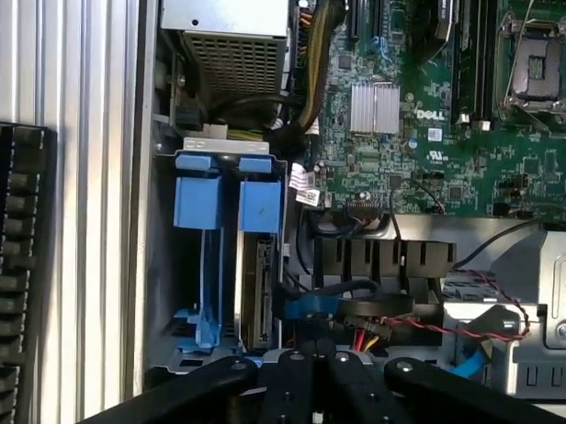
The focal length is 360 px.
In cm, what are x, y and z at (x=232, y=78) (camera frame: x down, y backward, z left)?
(-8.8, -24.1, 3.3)

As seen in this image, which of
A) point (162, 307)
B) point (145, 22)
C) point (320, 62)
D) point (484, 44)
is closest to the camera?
point (145, 22)

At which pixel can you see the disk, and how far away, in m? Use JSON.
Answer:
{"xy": [263, 291], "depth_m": 0.197}

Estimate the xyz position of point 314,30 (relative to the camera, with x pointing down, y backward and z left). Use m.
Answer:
(-0.125, -0.249, -0.022)

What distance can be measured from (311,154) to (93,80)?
0.747 ft

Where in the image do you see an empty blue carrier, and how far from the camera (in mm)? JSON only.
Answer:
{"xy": [199, 203], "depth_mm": 189}

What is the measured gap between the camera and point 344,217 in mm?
331

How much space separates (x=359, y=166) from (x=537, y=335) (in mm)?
190

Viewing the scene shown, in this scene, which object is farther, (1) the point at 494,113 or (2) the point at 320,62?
(1) the point at 494,113

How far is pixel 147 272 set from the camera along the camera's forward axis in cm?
17.8

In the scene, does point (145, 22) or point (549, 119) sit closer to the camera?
point (145, 22)

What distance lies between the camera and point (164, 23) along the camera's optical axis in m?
0.180

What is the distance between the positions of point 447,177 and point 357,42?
150mm

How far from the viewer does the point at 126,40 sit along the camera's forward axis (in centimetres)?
34.7

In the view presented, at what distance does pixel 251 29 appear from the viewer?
0.181 metres

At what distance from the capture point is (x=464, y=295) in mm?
279

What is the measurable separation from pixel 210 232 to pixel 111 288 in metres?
0.189

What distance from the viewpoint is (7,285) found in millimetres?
304

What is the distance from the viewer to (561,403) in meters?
0.259
